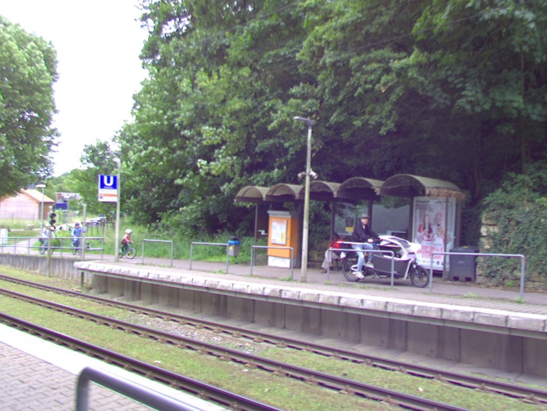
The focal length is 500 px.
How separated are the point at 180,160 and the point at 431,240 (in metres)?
12.2

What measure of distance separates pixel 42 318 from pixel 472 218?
12741 millimetres

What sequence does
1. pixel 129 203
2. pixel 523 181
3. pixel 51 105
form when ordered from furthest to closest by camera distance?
pixel 51 105, pixel 129 203, pixel 523 181

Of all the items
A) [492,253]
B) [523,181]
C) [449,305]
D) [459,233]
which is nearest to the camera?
[449,305]

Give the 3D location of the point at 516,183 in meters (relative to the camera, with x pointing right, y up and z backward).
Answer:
(7.10, 0.63, -14.18)

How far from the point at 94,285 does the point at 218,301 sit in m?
7.92

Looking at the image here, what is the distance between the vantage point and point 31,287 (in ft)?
74.0

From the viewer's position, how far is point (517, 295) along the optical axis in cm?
1100

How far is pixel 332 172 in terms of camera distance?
19492 millimetres

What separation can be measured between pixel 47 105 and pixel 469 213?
1870 inches

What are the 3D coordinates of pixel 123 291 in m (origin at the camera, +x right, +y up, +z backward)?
(-5.43, -3.05, -18.91)

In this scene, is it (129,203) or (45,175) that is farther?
(45,175)

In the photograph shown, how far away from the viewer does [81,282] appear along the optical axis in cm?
2060

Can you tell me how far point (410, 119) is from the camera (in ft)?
51.3

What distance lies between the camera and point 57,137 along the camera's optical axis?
194 feet

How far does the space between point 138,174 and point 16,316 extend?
14.6 meters

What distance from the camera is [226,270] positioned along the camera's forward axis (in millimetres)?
18851

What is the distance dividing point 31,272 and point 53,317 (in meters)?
11.5

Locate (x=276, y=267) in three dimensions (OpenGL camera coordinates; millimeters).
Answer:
(139, -2146, -17963)

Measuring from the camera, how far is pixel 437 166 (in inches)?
579

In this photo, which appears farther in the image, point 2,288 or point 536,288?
point 2,288

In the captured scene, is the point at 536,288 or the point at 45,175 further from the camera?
the point at 45,175

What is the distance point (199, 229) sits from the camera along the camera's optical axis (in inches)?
962
